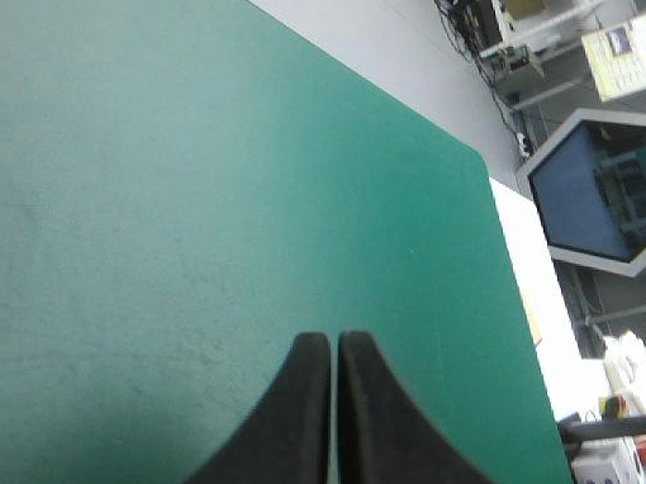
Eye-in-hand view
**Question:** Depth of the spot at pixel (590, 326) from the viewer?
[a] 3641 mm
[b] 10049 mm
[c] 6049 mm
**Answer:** a

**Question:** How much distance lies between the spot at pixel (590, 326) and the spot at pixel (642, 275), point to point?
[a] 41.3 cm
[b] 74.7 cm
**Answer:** a

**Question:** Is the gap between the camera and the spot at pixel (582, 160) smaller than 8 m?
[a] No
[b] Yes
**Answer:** b

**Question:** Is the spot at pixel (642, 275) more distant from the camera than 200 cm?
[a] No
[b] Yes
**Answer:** b

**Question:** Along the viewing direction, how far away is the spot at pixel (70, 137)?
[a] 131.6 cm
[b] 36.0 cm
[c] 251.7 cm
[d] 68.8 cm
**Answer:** b

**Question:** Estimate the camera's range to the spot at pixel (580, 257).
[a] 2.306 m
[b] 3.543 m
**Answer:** b

